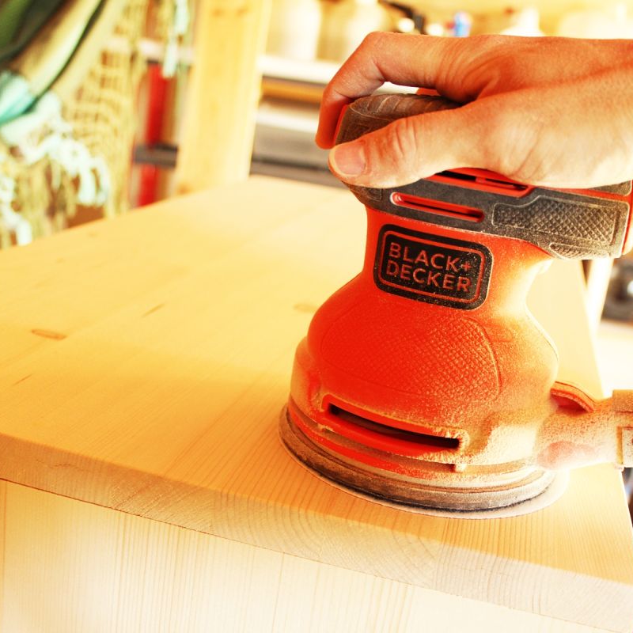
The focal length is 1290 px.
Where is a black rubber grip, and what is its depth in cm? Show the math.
Pixel: (494, 210)
Edge pixels: (339, 137), (622, 245)
Size in pixels = sqrt((622 - 339)^2 + (245 - 137)^2) = 303 px
True size ≈ 13.5 cm
Depth = focal length * true size / size in pixels = 1290 * 13.5 / 303 = 57.5 cm
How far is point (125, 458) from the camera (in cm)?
60.5
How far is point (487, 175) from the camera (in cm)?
56.9
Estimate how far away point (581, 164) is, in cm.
54.8
